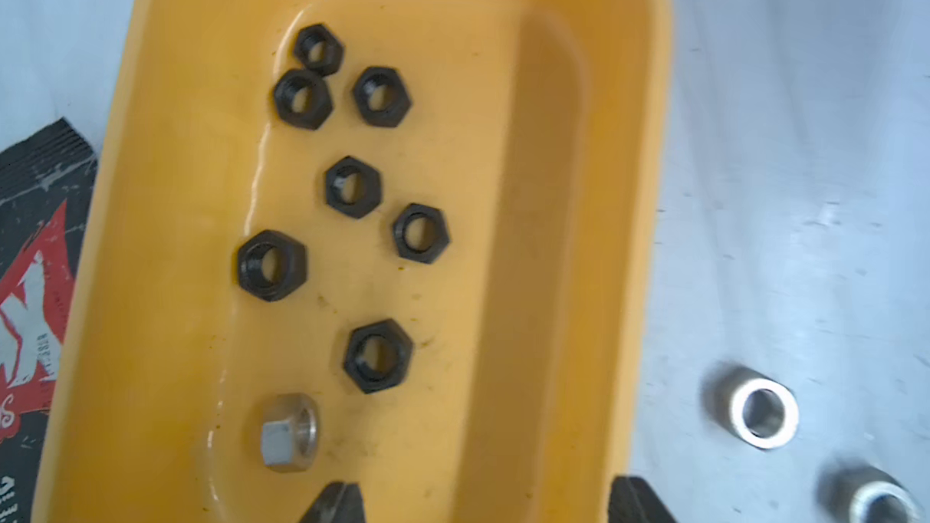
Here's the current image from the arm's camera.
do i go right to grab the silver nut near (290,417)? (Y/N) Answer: N
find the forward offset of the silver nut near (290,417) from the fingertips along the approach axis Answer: ~7.3 cm
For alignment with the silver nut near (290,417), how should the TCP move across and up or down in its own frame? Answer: left by 6.4 cm, down by 6.2 cm
